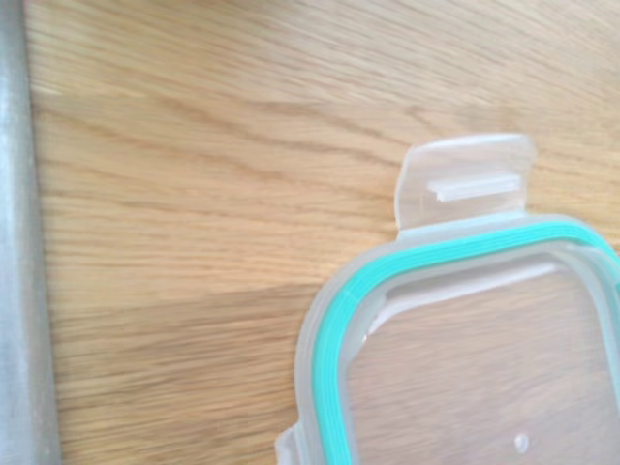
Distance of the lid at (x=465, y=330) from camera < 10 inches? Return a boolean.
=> true
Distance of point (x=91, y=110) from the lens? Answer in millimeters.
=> 138 millimeters from the camera.
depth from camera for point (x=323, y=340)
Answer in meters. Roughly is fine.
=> About 0.16 meters.
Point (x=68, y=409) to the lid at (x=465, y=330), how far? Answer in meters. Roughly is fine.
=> The distance is about 0.11 meters.
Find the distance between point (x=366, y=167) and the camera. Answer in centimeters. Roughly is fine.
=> 17 centimeters from the camera.
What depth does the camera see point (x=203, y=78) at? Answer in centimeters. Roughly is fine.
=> The camera is 15 centimeters from point (x=203, y=78).
